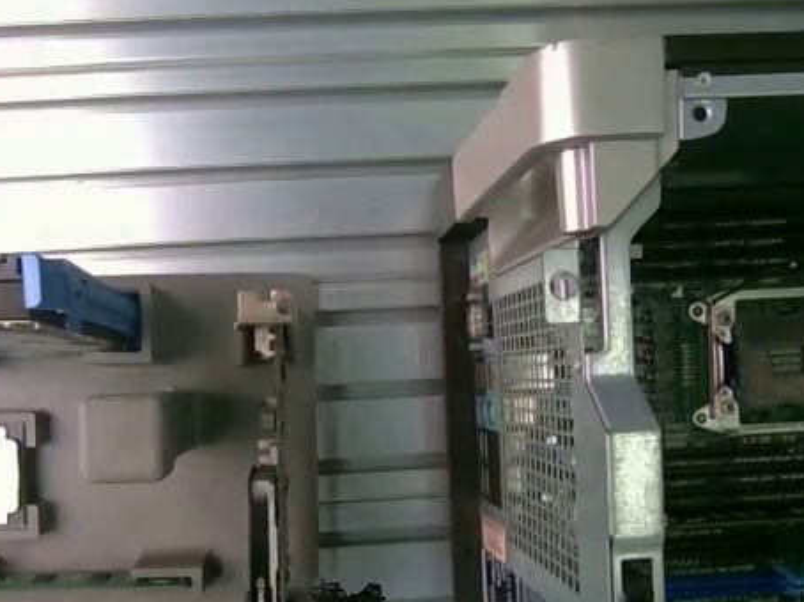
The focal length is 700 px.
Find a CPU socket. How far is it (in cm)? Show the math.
Pixel: (788, 356)
Opposite edges: (786, 289), (791, 430)
Span in the image = √((791 − 786)² + (430 − 289)²) = 141 px
Physical span ≈ 7.5 cm
Depth = focal length × physical span / span in the image = 700 × 7.5 / 141 = 37.2 cm
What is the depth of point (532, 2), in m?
0.372
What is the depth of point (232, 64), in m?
0.372
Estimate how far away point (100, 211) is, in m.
0.373
